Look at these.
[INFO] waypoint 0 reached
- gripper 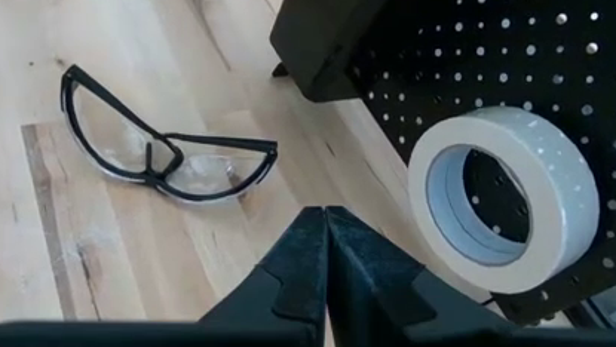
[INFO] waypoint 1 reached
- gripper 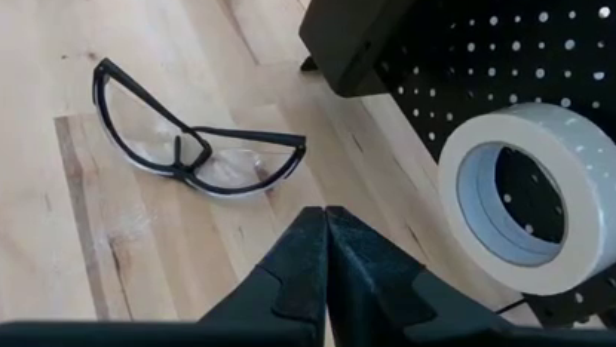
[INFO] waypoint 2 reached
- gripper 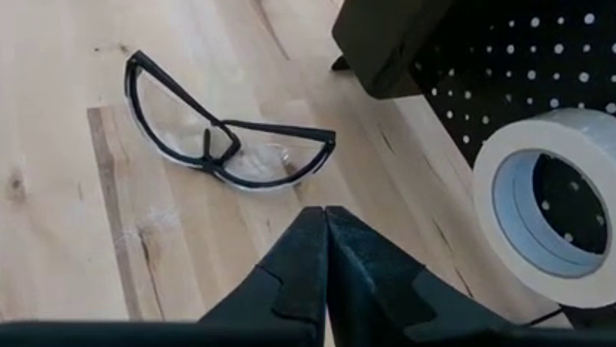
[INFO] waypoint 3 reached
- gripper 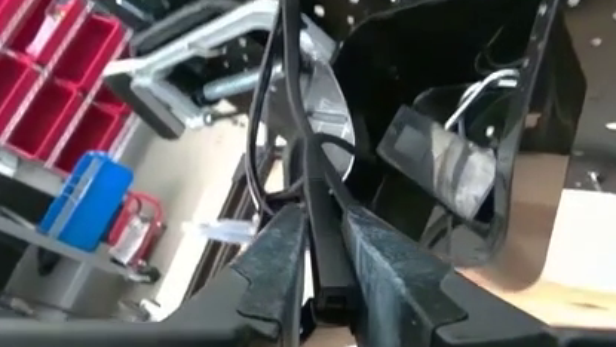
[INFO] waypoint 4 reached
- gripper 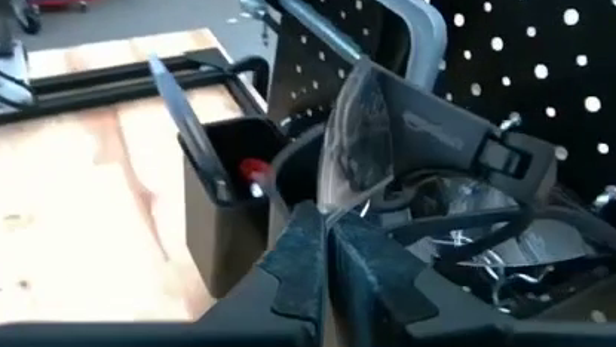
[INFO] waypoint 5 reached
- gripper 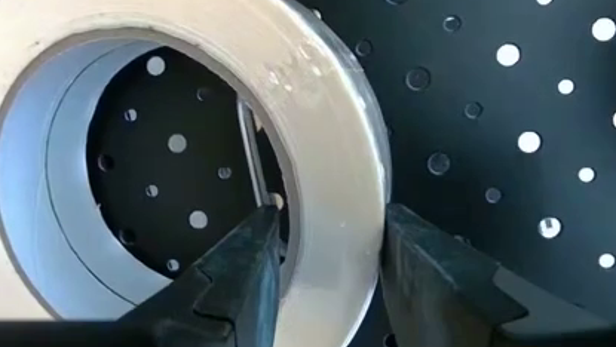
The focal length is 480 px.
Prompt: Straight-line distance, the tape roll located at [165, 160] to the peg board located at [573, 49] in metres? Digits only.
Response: 0.124

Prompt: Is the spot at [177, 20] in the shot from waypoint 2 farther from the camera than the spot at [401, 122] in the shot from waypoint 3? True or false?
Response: True.

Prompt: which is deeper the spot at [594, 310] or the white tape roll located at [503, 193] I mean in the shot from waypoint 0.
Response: spot at [594, 310]

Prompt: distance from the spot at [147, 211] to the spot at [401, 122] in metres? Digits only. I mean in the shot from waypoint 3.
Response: 2.770

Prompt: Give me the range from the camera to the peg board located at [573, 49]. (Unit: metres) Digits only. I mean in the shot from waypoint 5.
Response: 0.133

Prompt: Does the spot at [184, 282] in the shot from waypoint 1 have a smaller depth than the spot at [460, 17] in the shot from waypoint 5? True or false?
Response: False.

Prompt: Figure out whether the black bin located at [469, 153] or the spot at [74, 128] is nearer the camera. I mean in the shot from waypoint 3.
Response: black bin located at [469, 153]

